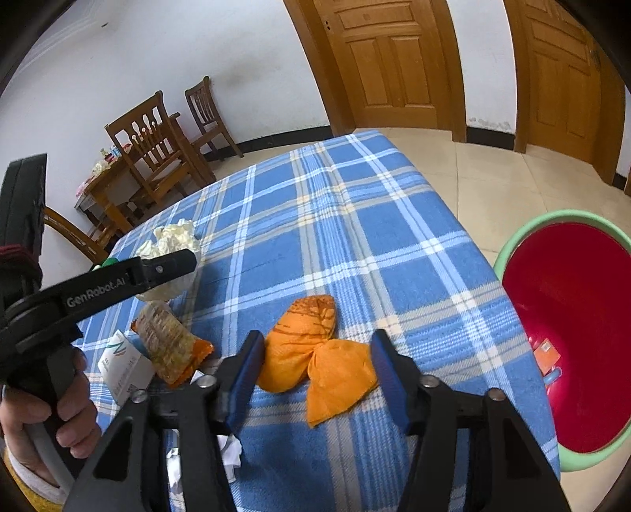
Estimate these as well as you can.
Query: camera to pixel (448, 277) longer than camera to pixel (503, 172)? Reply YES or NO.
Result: NO
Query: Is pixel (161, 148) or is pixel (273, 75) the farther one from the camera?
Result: Pixel (273, 75)
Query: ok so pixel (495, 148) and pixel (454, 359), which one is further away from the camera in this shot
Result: Pixel (495, 148)
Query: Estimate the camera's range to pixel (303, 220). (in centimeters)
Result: 21.1 centimetres
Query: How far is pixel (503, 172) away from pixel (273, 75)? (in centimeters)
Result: 170.3 centimetres
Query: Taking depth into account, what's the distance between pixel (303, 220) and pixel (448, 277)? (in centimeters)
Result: 13.0 centimetres
